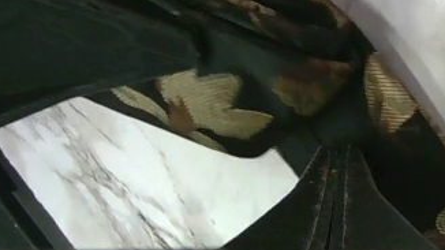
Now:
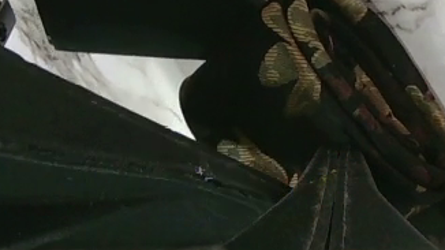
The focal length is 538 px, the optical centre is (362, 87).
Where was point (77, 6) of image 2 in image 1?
out of view
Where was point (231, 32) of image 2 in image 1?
hidden
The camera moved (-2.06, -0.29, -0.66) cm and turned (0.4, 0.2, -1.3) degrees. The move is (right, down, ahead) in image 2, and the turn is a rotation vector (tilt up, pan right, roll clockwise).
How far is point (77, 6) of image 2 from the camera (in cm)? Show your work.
Match in image 1: out of view, so can't triangulate
Depth ≈ 15.3 cm
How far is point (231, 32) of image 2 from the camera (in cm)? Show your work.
Match in image 1: hidden, so can't triangulate
Depth ≈ 16.1 cm
